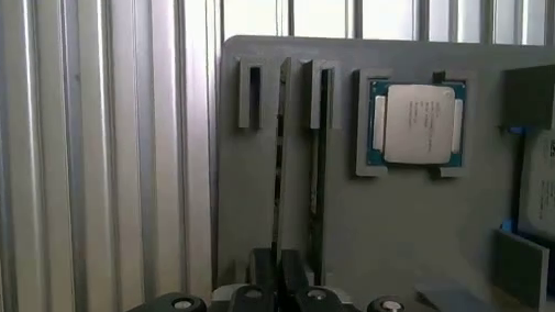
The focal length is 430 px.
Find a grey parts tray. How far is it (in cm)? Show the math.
Pixel: (381, 232)
Edge pixels: (219, 168), (516, 178)
Size in pixels = √((516 - 219)² + (178 - 168)²) = 297 px
Physical size ≈ 16.9 cm
Distance from the camera = focal length × physical size / size in pixels = 430 × 16.9 / 297 = 24.5 cm
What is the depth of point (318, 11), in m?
0.24
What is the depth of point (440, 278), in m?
0.25
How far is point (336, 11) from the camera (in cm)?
24.1
